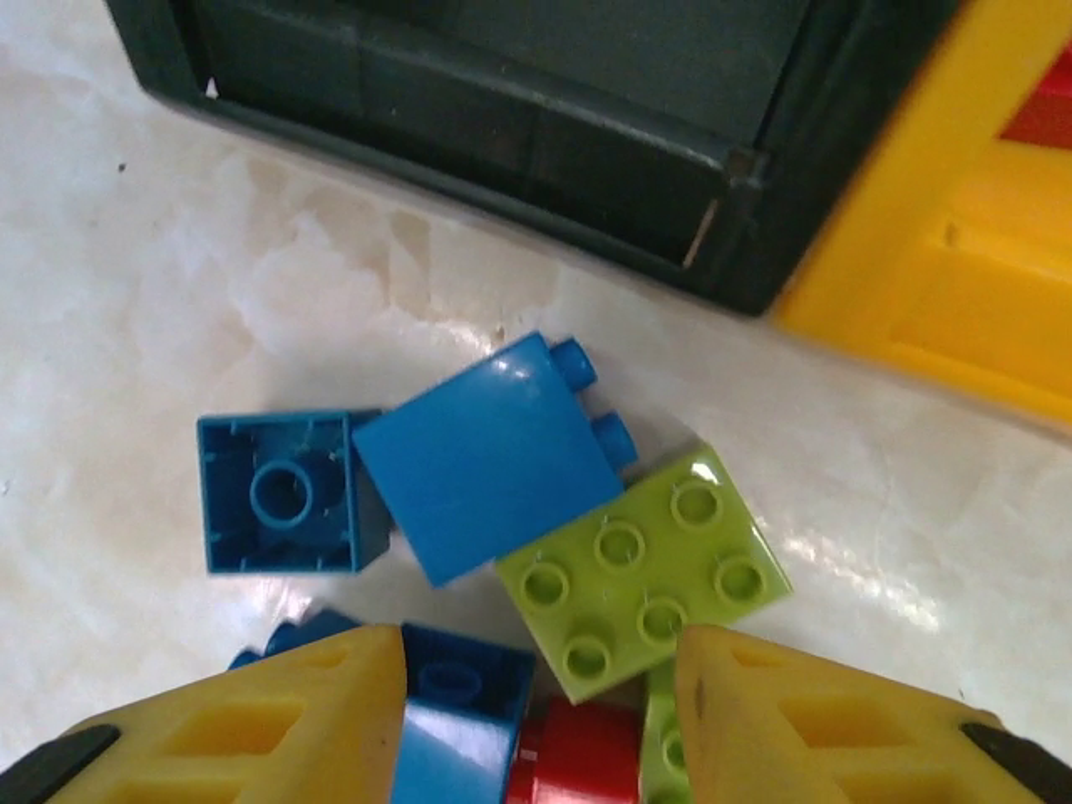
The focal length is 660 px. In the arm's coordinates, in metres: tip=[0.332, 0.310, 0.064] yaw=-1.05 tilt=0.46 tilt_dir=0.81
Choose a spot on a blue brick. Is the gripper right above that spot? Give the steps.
Blue brick: pixel (493, 459)
Spot straight below the gripper: (563, 593)
Gap right in the picture ≈ -0.011 m
Gap up in the picture ≈ 0.026 m
Picture right, in the arm's axes = (cos(yaw), sin(yaw)) = (cos(-1.05), sin(-1.05)) = (0.498, -0.867)
Picture up, in the arm's axes = (-sin(yaw), cos(yaw)) = (0.867, 0.498)
Move = gap right · picture right + gap up · picture up = -0.011 · (0.498, -0.867) + 0.026 · (0.867, 0.498) = (0.017, 0.022) m
Target = tip + move = (0.332, 0.310) + (0.017, 0.022) = (0.349, 0.332) m
Length of the move = √(0.017² + 0.022²) = 0.028 m
Lined up (within 0.02 m)? 0.028 ≥ 0.02, so no
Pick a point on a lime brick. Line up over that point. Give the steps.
Lime brick: pixel (672, 556)
Spot straight below the gripper: (563, 593)
Gap right in the picture ≈ 0.021 m
Gap up in the picture ≈ 0.008 m
Picture right, in the arm's axes = (cos(yaw), sin(yaw)) = (cos(-1.05), sin(-1.05)) = (0.498, -0.867)
Picture up, in the arm's axes = (-sin(yaw), cos(yaw)) = (0.867, 0.498)
Move = gap right · picture right + gap up · picture up = 0.021 · (0.498, -0.867) + 0.008 · (0.867, 0.498) = (0.017, -0.014) m
Target = tip + move = (0.332, 0.310) + (0.017, -0.014) = (0.349, 0.296) m
Length of the move = √(0.017² + (-0.014)²) = 0.022 m
Lined up before the move (within 0.02 m)? 0.022 ≥ 0.02, so no
